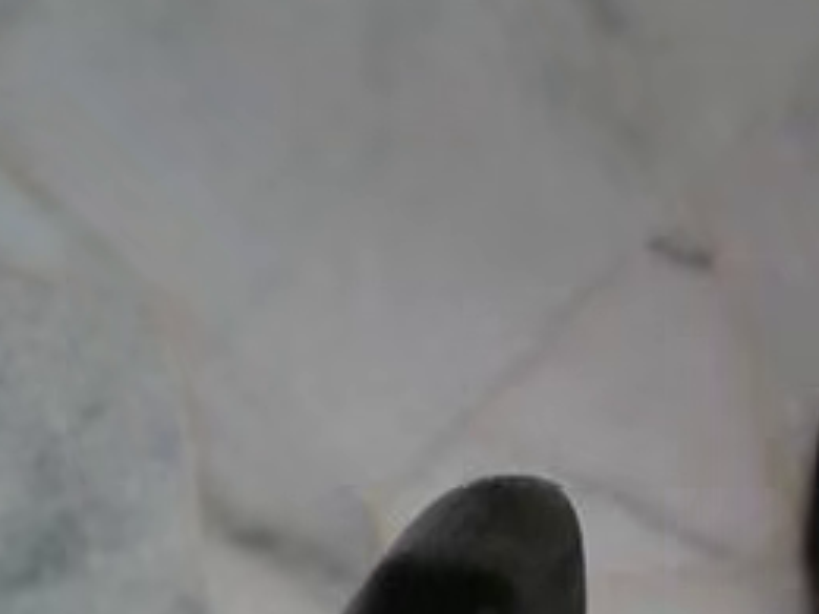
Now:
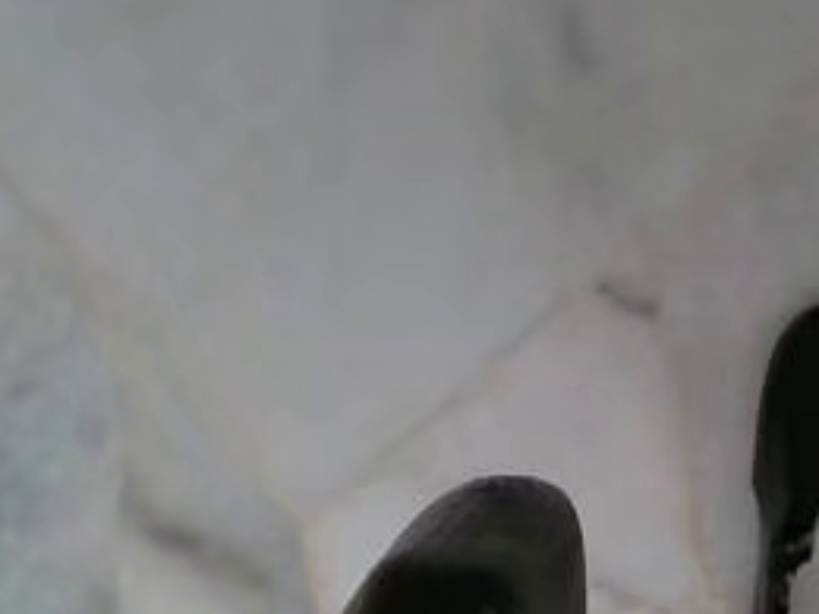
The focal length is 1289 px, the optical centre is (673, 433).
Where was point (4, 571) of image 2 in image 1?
[94, 591]
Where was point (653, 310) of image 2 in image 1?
[708, 260]
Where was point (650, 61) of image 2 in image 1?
[679, 16]
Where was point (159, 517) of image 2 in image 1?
[239, 522]
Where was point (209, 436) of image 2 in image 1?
[282, 435]
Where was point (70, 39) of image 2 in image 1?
[108, 59]
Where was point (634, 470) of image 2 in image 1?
[706, 423]
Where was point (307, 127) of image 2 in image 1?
[347, 119]
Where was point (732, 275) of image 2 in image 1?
[782, 219]
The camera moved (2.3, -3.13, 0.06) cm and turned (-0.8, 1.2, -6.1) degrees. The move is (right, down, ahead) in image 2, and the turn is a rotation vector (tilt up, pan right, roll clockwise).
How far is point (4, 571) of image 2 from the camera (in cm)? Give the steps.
In image 1: (94, 591)
Lens distortion: small
With the camera's turn undone = (94, 591) rotated by (0.8, -1.2, 6.1) degrees = (49, 510)
Parallax in y = 510 - 571 = -61 px
Pixels from centre = 510 - 433 = 77 px
Depth = (focal length * move down - pixels from centre * move ahead) / parallax = (1289 * (-3.13) - 77 * 0.06) / (-61) = (-4034.57 - 4.62) / (-61) = -4039.19 / (-61) = 66.2 cm
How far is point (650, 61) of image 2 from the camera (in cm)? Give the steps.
In image 1: (679, 16)
Lens distortion: small
With the camera's turn undone = (679, 16) rotated by (0.8, -1.2, 6.1) degrees = (697, -2)
Parallax in y = -2 - 61 = -63 px
Pixels from centre = -2 - 433 = -435 px
Depth = (focal length * move down - pixels from centre * move ahead) / parallax = (1289 * (-3.13) - (-435) * 0.06) / (-63) = (-4034.57 - (-26.1)) / (-63) = -4008.47 / (-63) = 63.6 cm
